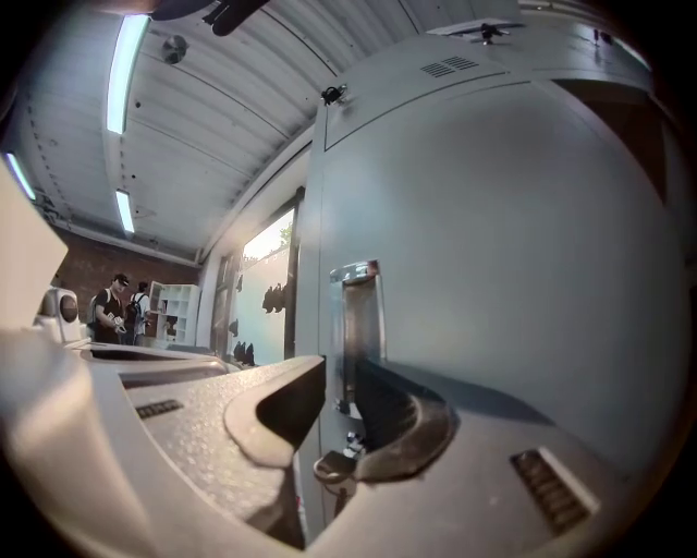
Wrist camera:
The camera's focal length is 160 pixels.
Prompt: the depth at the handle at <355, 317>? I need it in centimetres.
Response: 11.5 cm.

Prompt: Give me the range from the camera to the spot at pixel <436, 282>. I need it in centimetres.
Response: 9.5 cm.

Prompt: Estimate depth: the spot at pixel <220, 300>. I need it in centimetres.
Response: 253.3 cm.

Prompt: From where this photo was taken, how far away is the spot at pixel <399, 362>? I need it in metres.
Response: 0.096 m.

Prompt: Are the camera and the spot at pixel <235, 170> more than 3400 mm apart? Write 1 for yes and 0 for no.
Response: 0

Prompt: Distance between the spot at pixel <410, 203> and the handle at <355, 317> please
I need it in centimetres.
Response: 9.4 cm.

